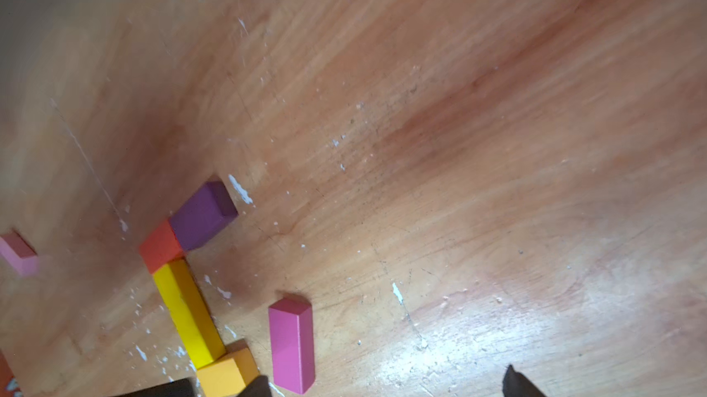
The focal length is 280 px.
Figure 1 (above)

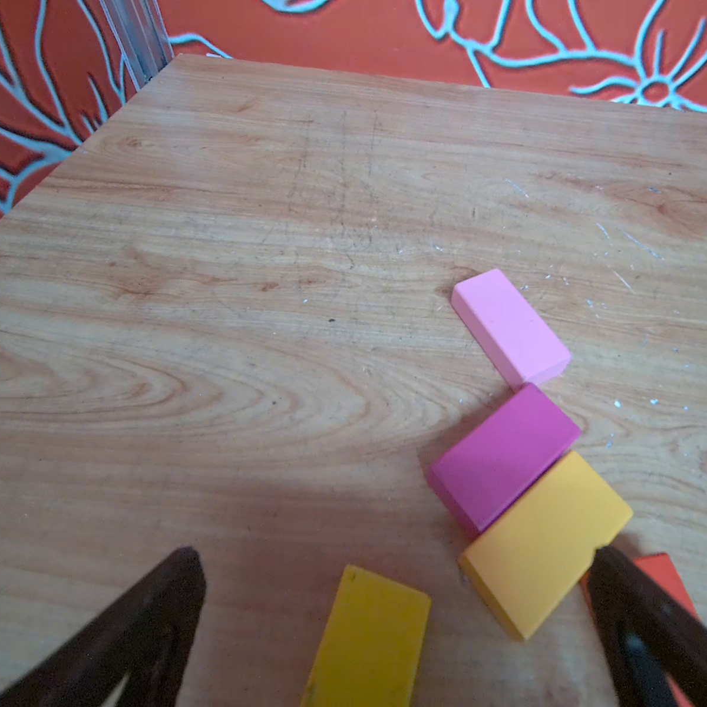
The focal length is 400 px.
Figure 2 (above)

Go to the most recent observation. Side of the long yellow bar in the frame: right.
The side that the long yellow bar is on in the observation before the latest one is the left.
